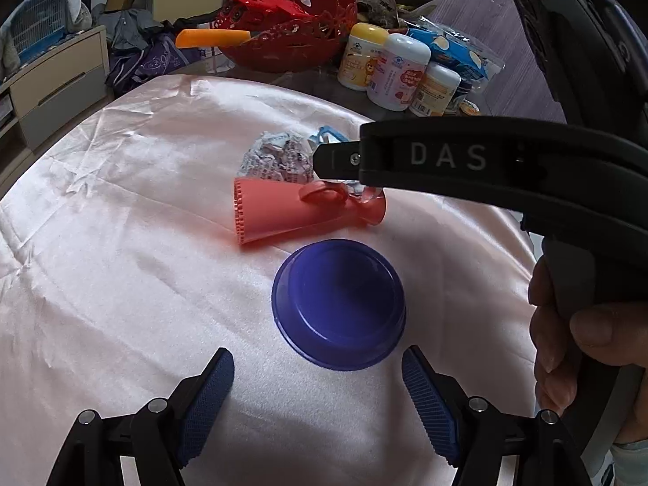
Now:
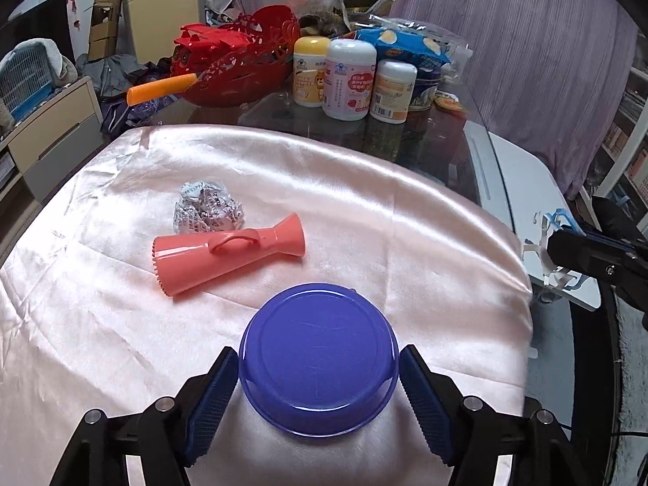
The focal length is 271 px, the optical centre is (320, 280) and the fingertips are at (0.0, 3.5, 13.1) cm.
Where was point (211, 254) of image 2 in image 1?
[302, 202]
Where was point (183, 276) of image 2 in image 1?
[265, 222]
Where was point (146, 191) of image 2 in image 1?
[194, 136]
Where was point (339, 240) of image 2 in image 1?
[401, 218]
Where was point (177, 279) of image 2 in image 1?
[259, 224]
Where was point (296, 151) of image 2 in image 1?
[358, 128]
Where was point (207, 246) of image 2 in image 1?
[298, 194]
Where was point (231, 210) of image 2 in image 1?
[309, 169]
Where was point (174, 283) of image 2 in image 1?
[252, 229]
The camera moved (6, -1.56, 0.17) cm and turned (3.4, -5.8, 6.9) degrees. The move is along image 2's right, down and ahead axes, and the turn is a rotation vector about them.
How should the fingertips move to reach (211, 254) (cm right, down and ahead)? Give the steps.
In image 1: (302, 202)
Lens distortion: small
Corrected for the turn = (302, 202) rotated by (-3.4, 5.8, -6.9) degrees = (321, 220)
Parallax in x = 321 - 211 = 110 px
Pixels from centre = 321 - 320 = 1 px
Depth = (focal length * move right - pixels from centre * move ahead) / parallax = (271 * 6 - 1 * 0.17) / 110 = (1626 - 0.17) / 110 = 1625.83 / 110 = 14.8 cm
Right of the camera: about -6.3 cm
Down from the camera: about -1.5 cm
Offset = (right, down, depth) - fingertips = (-6.3, -1.5, 14.8) - (0.0, 3.5, 13.1) = (-6.3, -5.0, 1.7) cm
Between the fingers? no
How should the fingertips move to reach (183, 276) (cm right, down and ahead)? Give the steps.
In image 1: (265, 222)
Lens distortion: too large to triangulate
Depth by eye: about 13.5 cm
Right of the camera: about -7.5 cm
Down from the camera: about -0.2 cm
Offset = (right, down, depth) - fingertips = (-7.5, -0.2, 13.5) - (0.0, 3.5, 13.1) = (-7.5, -3.7, 0.4) cm
Between the fingers? no
